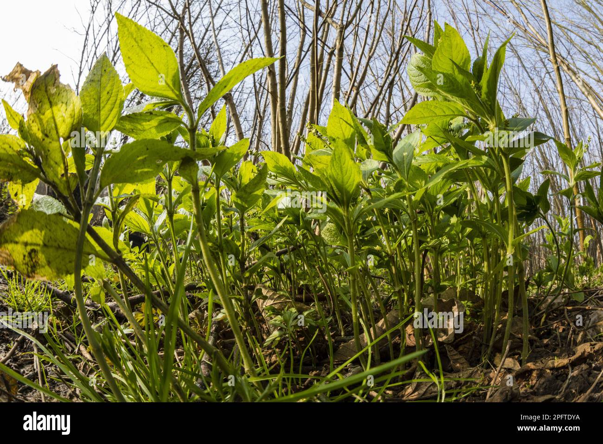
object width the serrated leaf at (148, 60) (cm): 2.6
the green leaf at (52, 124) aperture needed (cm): 2.9
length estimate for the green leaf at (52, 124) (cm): 6.0
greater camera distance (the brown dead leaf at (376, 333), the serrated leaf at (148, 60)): brown dead leaf
